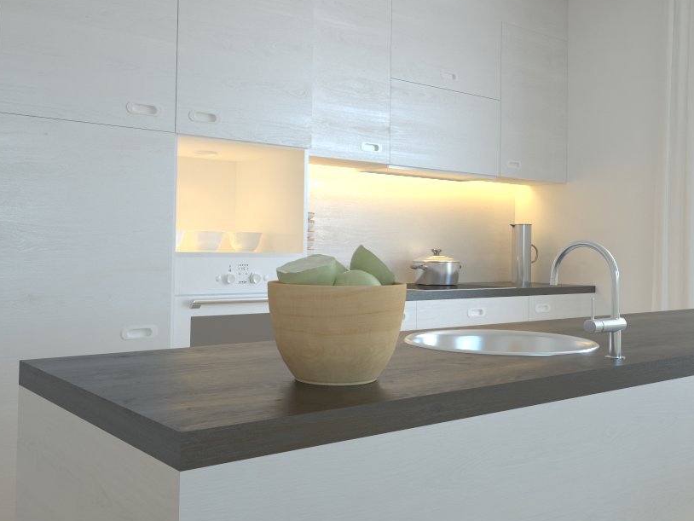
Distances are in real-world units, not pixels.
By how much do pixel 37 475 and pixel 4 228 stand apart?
1398mm

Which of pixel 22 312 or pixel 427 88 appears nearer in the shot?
pixel 22 312

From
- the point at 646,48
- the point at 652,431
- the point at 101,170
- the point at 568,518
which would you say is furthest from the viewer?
the point at 646,48

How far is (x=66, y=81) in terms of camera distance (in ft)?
8.09

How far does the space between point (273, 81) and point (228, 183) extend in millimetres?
698

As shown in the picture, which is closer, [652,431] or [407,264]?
[652,431]

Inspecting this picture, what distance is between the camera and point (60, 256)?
97.4 inches

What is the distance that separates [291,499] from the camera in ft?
2.87

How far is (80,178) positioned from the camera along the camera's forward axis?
250 centimetres

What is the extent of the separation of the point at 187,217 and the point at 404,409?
2.55 meters

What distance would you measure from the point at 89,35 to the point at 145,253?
2.49ft

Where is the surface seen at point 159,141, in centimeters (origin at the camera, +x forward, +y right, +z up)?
(267, -66, 42)

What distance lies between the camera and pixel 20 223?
2.39 meters

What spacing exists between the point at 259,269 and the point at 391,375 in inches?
73.1

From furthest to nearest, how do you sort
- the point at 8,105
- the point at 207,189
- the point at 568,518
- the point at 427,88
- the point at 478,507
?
the point at 427,88 > the point at 207,189 > the point at 8,105 > the point at 568,518 > the point at 478,507

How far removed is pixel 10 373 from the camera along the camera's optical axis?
2.39 metres

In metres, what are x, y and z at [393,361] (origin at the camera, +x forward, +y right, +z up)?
(1.29, 0.08, -0.17)

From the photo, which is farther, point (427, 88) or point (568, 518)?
point (427, 88)

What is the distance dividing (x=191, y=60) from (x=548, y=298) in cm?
231

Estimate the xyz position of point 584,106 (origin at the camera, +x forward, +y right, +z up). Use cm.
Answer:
(436, 139, 90)

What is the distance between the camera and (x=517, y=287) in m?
3.95

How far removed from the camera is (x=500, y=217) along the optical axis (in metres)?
4.68

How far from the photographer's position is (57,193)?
2.46 meters
